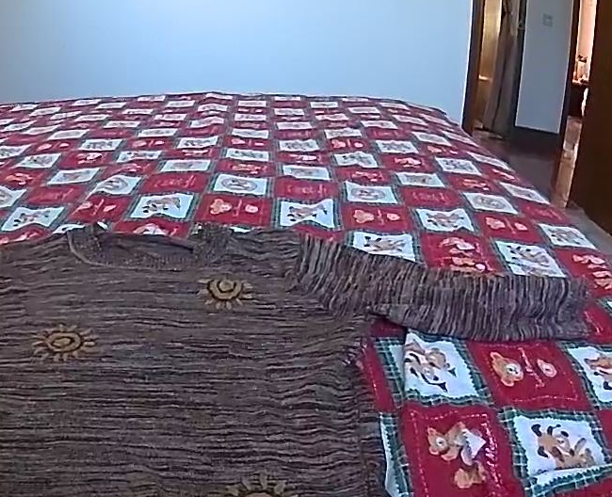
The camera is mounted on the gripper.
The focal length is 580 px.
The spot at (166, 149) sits 1.0 m from the camera.
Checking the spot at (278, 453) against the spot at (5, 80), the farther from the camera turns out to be the spot at (5, 80).
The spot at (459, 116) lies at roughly 2.6 m from the camera.
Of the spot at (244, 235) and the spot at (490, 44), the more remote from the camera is the spot at (490, 44).
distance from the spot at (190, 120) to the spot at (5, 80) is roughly 1.4 m
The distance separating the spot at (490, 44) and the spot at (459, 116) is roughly 1.5 m.
